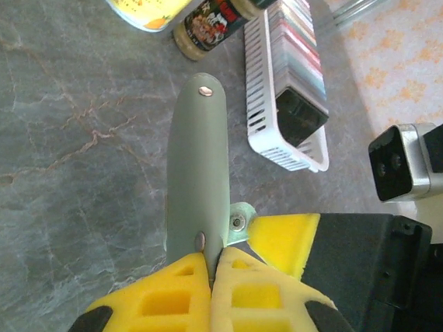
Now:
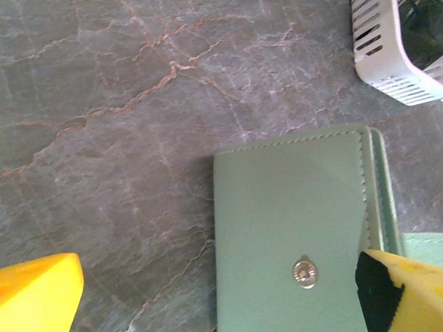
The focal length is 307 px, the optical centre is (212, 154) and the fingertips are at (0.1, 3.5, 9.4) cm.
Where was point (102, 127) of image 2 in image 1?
[28, 184]
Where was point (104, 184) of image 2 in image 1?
[24, 234]
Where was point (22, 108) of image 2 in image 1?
out of view
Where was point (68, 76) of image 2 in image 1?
[0, 140]
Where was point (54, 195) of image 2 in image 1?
out of view
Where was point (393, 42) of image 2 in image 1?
[272, 124]
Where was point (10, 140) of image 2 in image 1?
out of view
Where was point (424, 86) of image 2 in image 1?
[295, 158]
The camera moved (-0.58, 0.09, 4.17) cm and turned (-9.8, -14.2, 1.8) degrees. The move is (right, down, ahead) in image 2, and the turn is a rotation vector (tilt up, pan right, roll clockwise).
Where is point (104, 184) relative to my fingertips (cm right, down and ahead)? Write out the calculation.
Match in image 1: (24, 234)
Lens distortion: small, but the point shifts too little to triangulate reliably
Depth by eye ~ 12.9 cm
Right of the camera = (x - centre x) * depth / focal length = (104 - 212) * 12.9 / 307 = -4.5 cm
Down from the camera = (y - centre y) * depth / focal length = (184 - 154) * 12.9 / 307 = 1.3 cm
From the fingertips = (right, down, depth) - fingertips = (-4.5, 1.3, 12.9) - (0.1, 3.5, 9.4) = (-4.6, -2.2, 3.5) cm
Between the fingers? no
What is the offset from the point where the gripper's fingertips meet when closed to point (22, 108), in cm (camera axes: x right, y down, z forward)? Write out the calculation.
Match in image 1: out of view, so can't triangulate
Depth by eye ~ 11.9 cm
Right of the camera = (x - centre x) * depth / focal length = (22 - 212) * 11.9 / 307 = -7.4 cm
Down from the camera = (y - centre y) * depth / focal length = (108 - 154) * 11.9 / 307 = -1.8 cm
From the fingertips = (right, down, depth) - fingertips = (-7.4, -1.8, 11.9) - (0.1, 3.5, 9.4) = (-7.5, -5.3, 2.5) cm
Between the fingers? no
